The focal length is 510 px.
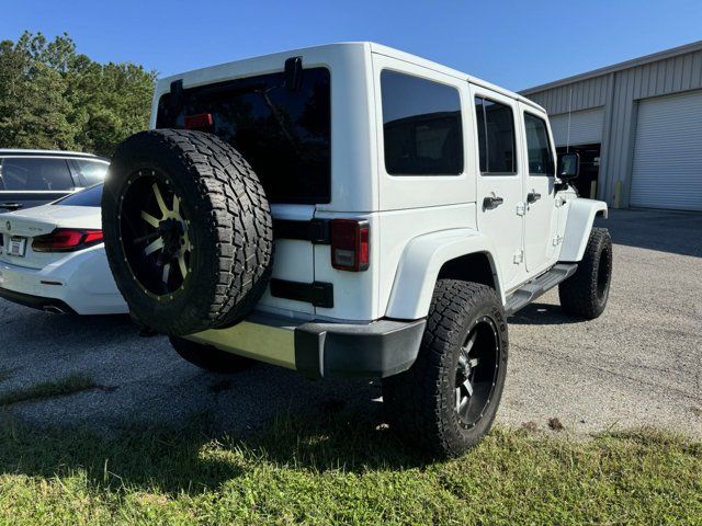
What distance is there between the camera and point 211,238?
2066 mm

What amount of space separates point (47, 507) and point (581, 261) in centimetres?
460

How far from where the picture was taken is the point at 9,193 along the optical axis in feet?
22.2

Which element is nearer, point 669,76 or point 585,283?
point 585,283

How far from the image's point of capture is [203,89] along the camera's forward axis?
2844 mm

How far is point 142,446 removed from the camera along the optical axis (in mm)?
2709

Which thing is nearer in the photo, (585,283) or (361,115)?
(361,115)

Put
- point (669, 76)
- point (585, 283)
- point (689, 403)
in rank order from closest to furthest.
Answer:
1. point (689, 403)
2. point (585, 283)
3. point (669, 76)

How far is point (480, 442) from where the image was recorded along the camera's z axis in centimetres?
274

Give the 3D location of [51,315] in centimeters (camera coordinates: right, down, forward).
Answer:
(-311, 54, 528)

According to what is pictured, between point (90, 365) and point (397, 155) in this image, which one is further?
point (90, 365)

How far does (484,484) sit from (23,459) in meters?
2.30

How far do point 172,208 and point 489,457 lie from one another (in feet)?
6.51

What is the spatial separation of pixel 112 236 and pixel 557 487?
7.93 ft

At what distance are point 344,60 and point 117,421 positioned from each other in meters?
2.44

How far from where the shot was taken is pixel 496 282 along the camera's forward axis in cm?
298

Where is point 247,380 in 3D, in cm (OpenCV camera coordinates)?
(-75, 85, 367)

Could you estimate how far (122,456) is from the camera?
2.61 meters

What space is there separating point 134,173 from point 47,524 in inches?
61.0

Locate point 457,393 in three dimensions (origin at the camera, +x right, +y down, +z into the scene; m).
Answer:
(0.56, 0.69, 2.67)

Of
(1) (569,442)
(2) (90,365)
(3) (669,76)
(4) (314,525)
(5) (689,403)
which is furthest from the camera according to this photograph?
(3) (669,76)

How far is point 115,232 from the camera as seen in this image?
96.9 inches

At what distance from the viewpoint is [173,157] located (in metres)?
2.15
